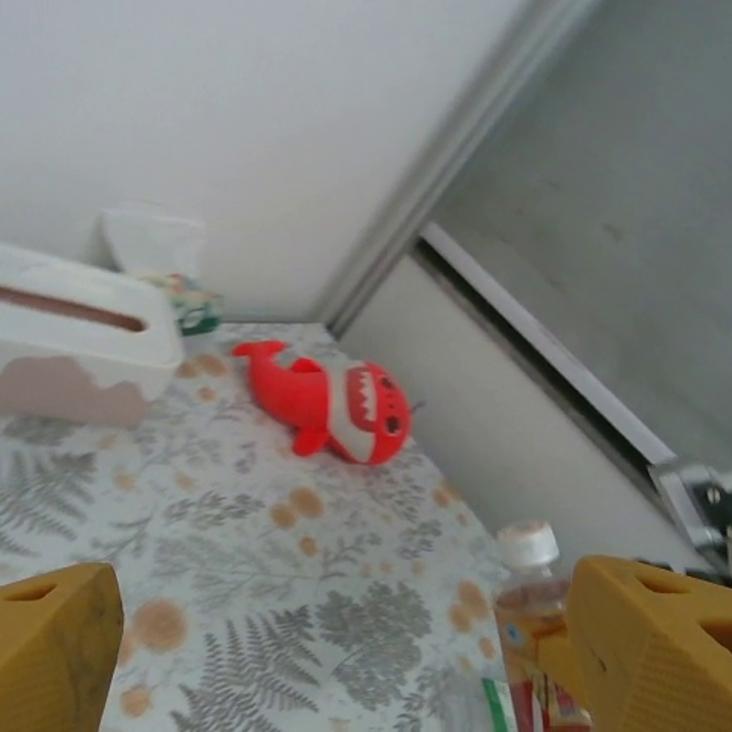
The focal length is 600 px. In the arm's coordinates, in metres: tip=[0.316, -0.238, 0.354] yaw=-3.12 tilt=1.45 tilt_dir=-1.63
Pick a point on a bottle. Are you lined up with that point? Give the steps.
Bottle: at (529, 601)
Where the gripper would land, going straight down: below the image
Gap right in the image ≈ 0.187 m
Gap up in the image ≈ 0.135 m
Image right, in the arm's axes = (cos(yaw), sin(yaw)) = (cos(-3.12), sin(-3.12)) = (-1.000, -0.022)
Image up, in the arm's axes = (-sin(yaw), cos(yaw)) = (0.022, -1.000)
Move = gap right * image right + gap up * image up = 0.187 * (-1.000, -0.022) + 0.135 * (0.022, -1.000) = (-0.184, -0.139) m
New position = tip + move = (0.316, -0.238) + (-0.184, -0.139) = (0.132, -0.377) m
Length of the move = sqrt((-0.184)^2 + (-0.139)^2) = 0.231 m
Lined up (within 0.02 m)? 0.231 >= 0.02, so no
